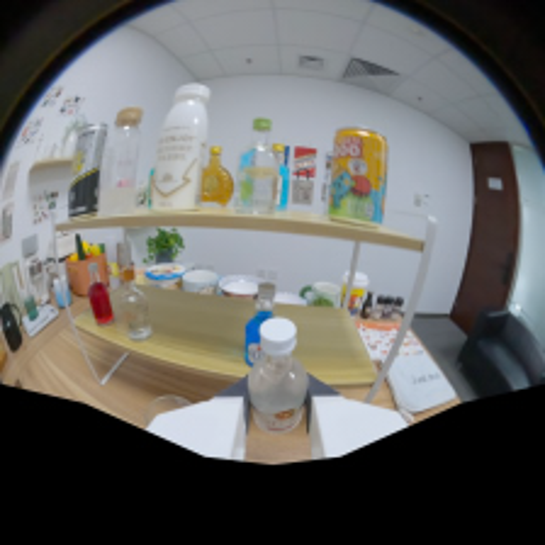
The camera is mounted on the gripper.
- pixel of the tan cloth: Not found
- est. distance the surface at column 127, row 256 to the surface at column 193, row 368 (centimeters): 65.7
